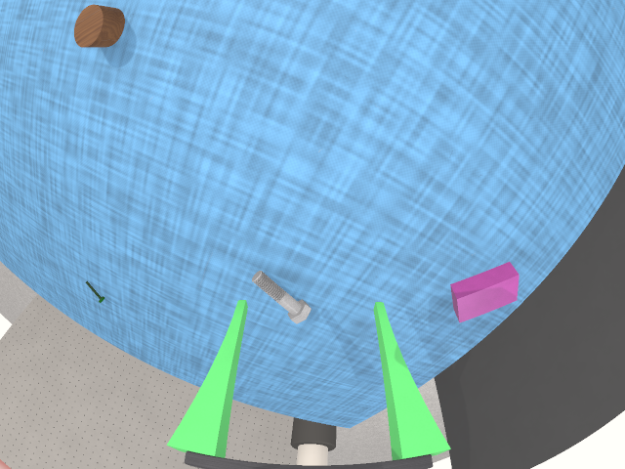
distance from point [172, 197] to the cylinder at pixel [99, 26] is roughly fourteen centimetres
distance from the bolt at pixel [280, 295] to point [425, 363] is roughly twenty centimetres
distance from the block at pixel [484, 291] to point [100, 138] is roughly thirty-five centimetres
distance from point [318, 54] to point [246, 111] is roughly six centimetres
distance from point [58, 106] to point [513, 136] is roughly thirty-seven centimetres
From the lens, the block at pixel [484, 291] is about twenty centimetres away.
Of the bolt at pixel [280, 295] and the cylinder at pixel [99, 26], the one nearer the lens is the cylinder.
